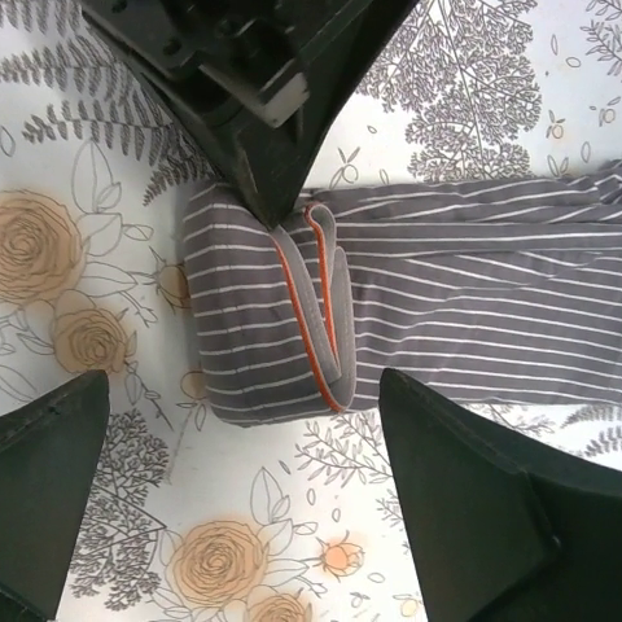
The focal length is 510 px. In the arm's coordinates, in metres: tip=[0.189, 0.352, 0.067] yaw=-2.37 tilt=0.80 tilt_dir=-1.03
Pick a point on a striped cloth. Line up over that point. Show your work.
Striped cloth: pixel (513, 290)
Going straight down, the gripper lands at: (229, 367)
Offset right in the picture ≈ 0.121 m
Offset up in the picture ≈ 0.024 m
Picture right, in the arm's axes = (cos(yaw), sin(yaw)) = (cos(-2.37), sin(-2.37)) = (-0.717, -0.697)
Picture up, in the arm's axes = (-sin(yaw), cos(yaw)) = (0.697, -0.717)
Move = offset right * picture right + offset up * picture up = 0.121 * (-0.717, -0.697) + 0.024 * (0.697, -0.717) = (-0.070, -0.102) m
Goal = tip + move = (0.189, 0.352) + (-0.070, -0.102) = (0.119, 0.250) m
Distance to move = sqrt((-0.070)^2 + (-0.102)^2) = 0.124 m
Already lined up (within 0.02 m)? 0.124 >= 0.02, so no
